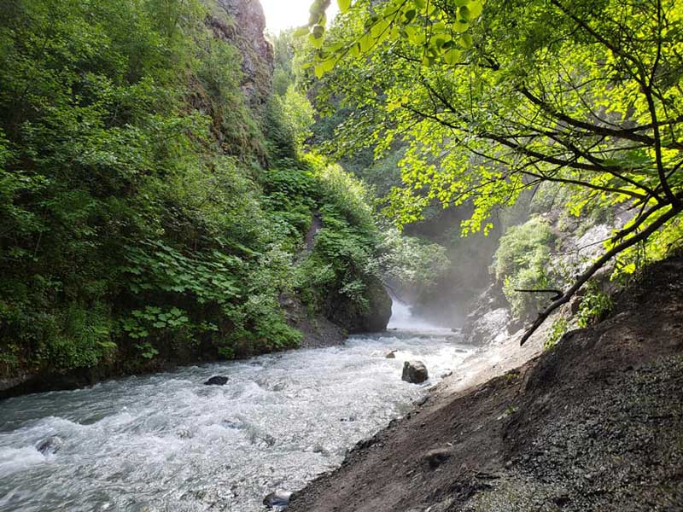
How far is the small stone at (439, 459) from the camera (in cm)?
257.8
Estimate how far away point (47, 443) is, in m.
3.78
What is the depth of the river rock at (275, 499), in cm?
300.0
